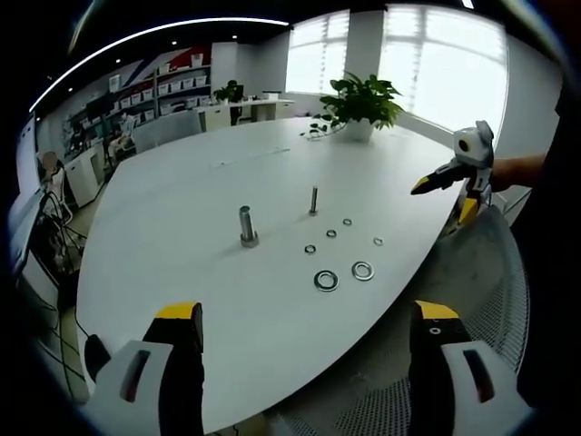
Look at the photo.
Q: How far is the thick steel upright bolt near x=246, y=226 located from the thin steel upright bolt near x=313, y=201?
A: 141 millimeters.
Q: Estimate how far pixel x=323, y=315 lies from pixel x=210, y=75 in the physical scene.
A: 5205 millimeters.
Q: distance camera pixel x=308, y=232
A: 339 millimeters.
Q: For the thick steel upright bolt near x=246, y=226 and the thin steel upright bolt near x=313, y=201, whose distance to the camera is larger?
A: The thin steel upright bolt.
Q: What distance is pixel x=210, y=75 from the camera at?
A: 3219 millimeters.
